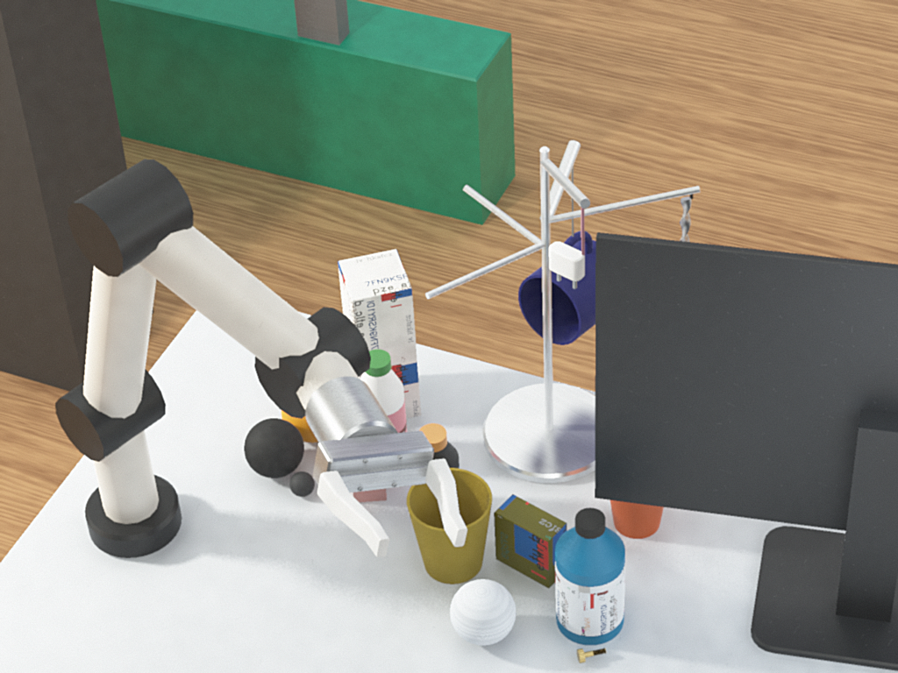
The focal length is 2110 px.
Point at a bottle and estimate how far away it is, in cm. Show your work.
Pixel: (590, 580)
Edges: (555, 576), (624, 576)
Size in the image = 624 − 555 = 69 px
True size ≈ 6.9 cm
Distance = focal length × true size ÷ size in the image = 2110 × 6.9 ÷ 69 = 211.0 cm
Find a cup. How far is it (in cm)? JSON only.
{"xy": [436, 540], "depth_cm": 215.4}
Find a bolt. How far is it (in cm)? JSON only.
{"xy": [588, 654], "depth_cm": 212.5}
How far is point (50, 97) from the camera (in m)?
3.451
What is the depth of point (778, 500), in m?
2.092
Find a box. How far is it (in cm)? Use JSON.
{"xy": [384, 315], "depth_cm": 228.5}
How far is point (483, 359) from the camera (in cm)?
384.8
